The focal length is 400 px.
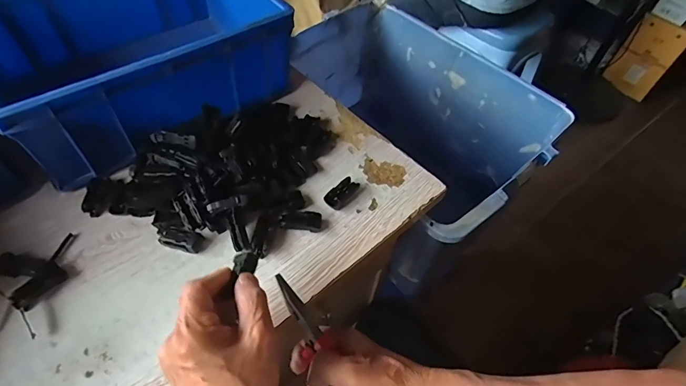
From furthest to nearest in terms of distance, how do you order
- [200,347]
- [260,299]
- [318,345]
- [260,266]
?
[260,266] > [318,345] > [260,299] > [200,347]

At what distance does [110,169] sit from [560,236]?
1.78 meters

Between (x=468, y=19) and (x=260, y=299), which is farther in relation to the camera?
(x=468, y=19)

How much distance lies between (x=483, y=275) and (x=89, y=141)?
1178mm

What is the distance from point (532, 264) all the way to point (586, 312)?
19.0 centimetres

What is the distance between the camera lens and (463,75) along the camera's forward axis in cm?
79.0

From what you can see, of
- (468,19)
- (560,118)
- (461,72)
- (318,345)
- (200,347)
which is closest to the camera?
(200,347)

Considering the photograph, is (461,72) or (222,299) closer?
(222,299)

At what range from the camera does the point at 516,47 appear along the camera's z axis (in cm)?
128.0

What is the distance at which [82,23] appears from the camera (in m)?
0.56

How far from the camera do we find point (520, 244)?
126.2 cm

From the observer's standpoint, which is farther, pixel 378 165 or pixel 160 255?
pixel 378 165

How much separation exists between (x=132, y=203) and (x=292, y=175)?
18.0cm

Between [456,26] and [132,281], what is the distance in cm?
118.3

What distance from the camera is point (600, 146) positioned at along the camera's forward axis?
1.62 m

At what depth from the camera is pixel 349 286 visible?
0.77 metres

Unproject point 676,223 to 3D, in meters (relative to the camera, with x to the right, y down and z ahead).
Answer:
(1.309, 0.119, 1.552)

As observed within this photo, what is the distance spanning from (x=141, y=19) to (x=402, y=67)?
530 mm

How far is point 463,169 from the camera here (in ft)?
3.01

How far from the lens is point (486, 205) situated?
54.7 centimetres

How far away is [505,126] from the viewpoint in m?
0.78

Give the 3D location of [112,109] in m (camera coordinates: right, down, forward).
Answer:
(-0.250, -0.090, 0.429)

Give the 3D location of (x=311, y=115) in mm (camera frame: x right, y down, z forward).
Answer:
(-45, -110, 563)
